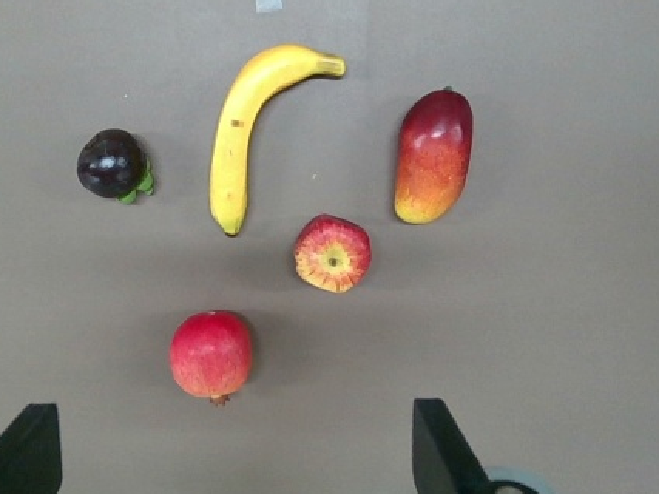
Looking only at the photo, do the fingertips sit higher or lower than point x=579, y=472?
Higher
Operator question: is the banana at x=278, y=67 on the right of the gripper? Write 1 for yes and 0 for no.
1
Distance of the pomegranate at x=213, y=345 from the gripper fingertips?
Approx. 0.376m
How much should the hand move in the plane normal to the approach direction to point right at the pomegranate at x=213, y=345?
Left: 0.047m / down: 0.108m
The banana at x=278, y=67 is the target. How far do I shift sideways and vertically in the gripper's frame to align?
Right: 0.010m / up: 0.137m
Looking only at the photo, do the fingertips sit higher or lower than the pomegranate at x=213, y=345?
Lower
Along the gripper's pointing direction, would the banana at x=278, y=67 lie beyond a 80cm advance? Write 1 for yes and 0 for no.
0
